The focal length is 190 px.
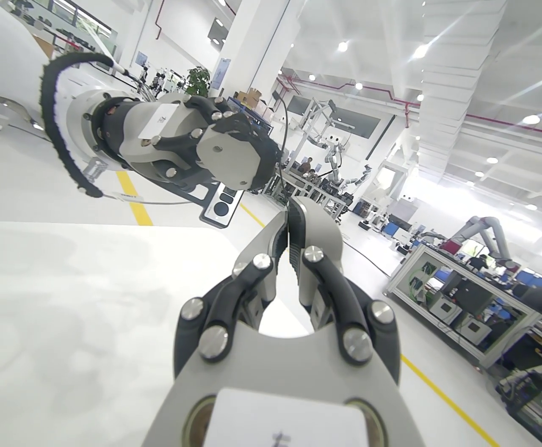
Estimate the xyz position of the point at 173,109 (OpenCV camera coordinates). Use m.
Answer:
(-0.095, -0.083, 0.157)

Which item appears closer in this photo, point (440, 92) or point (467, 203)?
point (440, 92)

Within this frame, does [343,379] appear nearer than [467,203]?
Yes

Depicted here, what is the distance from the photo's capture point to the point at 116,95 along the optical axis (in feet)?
0.566

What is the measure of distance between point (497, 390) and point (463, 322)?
63.1 centimetres

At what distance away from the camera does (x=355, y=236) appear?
16.572 feet

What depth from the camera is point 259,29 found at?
162.53 inches

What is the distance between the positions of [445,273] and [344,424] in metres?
3.717

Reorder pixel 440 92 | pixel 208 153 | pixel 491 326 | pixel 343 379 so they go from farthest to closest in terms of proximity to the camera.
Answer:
pixel 440 92 → pixel 491 326 → pixel 208 153 → pixel 343 379

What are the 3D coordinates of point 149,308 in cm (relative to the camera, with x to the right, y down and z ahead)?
(-21.5, 15.6, 29.4)

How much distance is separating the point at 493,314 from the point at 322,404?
3.664 metres

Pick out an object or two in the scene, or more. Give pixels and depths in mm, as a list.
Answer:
- sticker [287, 417]: 43 mm

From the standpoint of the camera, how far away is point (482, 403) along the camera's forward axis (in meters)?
1.652

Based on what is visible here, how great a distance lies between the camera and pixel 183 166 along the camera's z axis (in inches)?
5.73

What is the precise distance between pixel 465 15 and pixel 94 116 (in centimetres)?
507.2

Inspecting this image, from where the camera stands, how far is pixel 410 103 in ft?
17.519

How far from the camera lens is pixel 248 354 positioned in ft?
0.178

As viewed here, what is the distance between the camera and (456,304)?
240.8 cm
